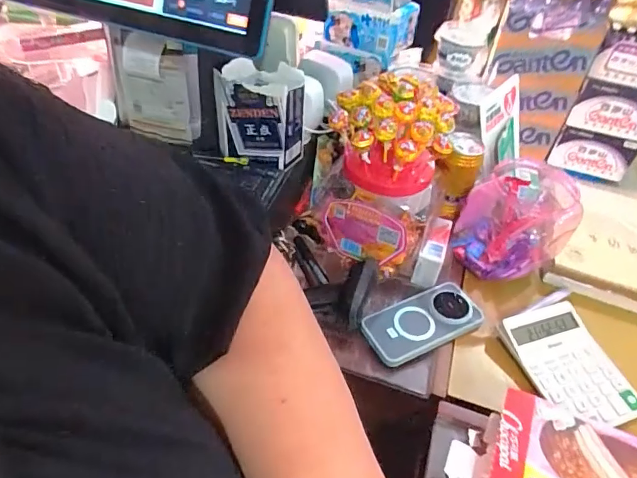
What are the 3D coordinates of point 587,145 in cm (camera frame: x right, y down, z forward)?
(137.9, -47.8, 237.0)

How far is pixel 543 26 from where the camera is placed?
216.0 centimetres

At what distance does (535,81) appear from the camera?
2.254 metres

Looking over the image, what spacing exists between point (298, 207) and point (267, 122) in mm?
198

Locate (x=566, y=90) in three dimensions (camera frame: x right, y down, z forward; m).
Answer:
(1.207, -0.720, 2.253)

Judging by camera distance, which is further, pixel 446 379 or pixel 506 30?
pixel 506 30

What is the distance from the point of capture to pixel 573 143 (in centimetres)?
238.7

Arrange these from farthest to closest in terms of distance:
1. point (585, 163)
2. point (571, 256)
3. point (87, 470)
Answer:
point (585, 163)
point (571, 256)
point (87, 470)

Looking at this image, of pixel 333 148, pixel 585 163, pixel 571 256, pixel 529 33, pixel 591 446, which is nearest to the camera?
pixel 591 446

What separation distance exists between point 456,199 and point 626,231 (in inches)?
11.86

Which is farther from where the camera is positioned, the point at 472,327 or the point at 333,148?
the point at 333,148

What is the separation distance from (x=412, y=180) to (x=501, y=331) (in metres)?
0.238

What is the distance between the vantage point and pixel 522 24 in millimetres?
2188

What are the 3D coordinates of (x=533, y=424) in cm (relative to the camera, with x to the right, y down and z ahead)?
(21.4, 18.5, 46.2)

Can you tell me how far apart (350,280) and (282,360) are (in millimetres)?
381

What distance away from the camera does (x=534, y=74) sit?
2241mm

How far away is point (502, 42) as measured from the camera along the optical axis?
7.346ft

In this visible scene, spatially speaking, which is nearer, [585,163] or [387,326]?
[387,326]

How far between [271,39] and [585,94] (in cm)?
203.9

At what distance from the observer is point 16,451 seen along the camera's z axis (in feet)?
0.740

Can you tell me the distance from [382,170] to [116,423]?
42.6 centimetres

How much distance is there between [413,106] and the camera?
1.722 ft

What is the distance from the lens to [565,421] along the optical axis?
0.463 meters
